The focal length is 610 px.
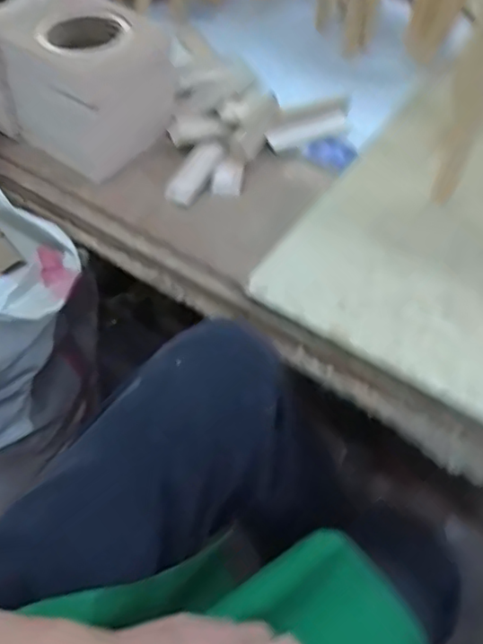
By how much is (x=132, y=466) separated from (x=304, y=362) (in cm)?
21.0

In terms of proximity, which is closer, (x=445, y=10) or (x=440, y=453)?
(x=440, y=453)

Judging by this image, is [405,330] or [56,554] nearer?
[56,554]

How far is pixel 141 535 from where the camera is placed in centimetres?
38.7

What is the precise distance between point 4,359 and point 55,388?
7.00 inches

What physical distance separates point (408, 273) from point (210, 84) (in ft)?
1.095

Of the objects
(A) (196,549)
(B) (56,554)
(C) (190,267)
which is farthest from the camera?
(C) (190,267)

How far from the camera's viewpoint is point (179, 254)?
586 millimetres

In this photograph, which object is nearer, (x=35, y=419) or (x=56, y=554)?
(x=56, y=554)

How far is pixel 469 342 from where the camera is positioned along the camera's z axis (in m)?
0.520

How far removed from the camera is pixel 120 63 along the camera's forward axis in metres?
0.582

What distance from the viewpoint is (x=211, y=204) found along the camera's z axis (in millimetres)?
631

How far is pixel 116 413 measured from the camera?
42.9 cm

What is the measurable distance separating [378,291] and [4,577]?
1.208 ft

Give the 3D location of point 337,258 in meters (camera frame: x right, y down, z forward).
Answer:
(0.088, -0.059, 0.565)

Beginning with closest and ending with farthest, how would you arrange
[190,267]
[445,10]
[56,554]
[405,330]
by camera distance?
[56,554]
[405,330]
[190,267]
[445,10]

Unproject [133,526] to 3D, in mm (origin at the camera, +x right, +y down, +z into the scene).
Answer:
(-68, 128, 384)

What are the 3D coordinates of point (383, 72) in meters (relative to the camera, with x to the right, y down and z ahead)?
(0.184, -0.324, 0.783)

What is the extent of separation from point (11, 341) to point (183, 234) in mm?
194

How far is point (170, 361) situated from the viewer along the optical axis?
42.7 cm

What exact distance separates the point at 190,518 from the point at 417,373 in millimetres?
218

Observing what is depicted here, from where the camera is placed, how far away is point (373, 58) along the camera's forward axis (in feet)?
2.588

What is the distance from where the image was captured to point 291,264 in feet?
1.850
